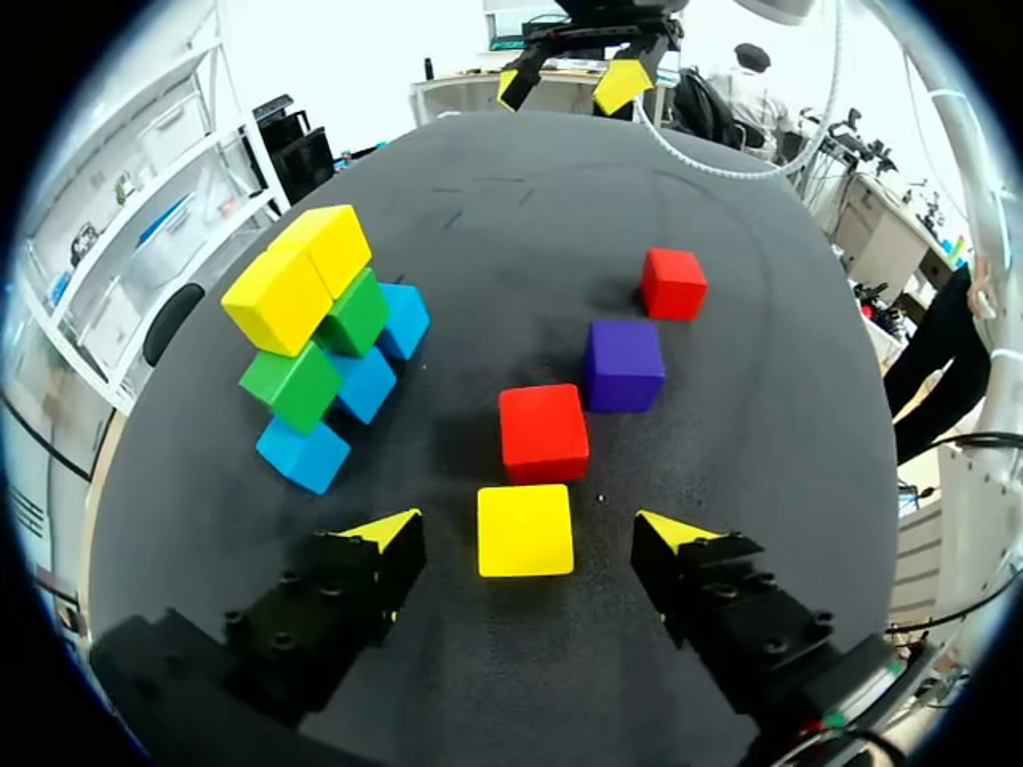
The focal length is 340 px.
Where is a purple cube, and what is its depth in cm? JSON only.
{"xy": [627, 374], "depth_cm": 13.2}
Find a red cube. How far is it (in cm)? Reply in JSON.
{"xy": [545, 443], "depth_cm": 11.9}
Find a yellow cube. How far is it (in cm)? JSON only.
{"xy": [523, 523], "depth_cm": 10.4}
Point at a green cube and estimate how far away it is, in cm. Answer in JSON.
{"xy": [296, 387], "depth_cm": 10.7}
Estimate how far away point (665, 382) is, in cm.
16.4
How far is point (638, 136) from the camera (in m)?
0.392
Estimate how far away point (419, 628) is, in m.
0.108
